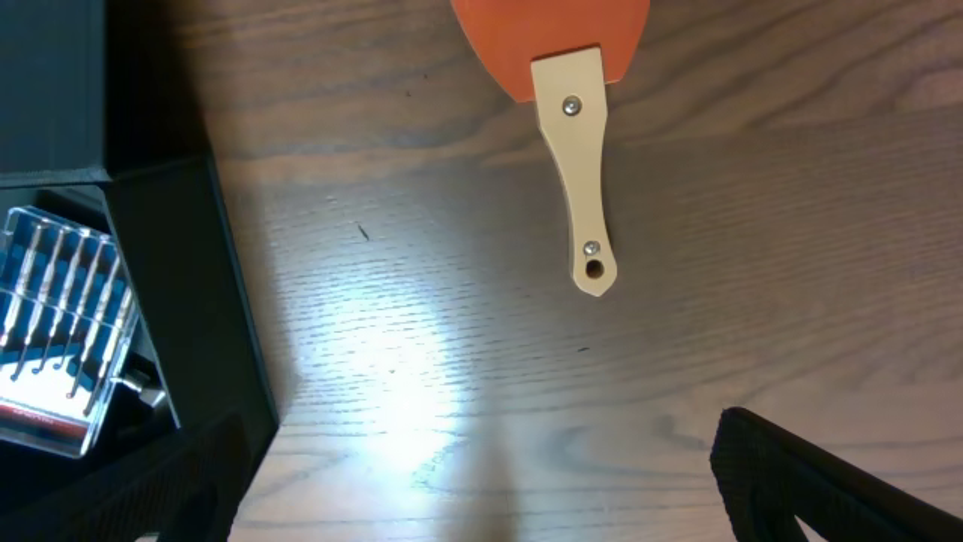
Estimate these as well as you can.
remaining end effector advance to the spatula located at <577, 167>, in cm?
I'd say 17.7 centimeters.
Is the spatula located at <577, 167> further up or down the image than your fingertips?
The spatula located at <577, 167> is further up in the image.
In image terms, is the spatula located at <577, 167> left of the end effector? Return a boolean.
false
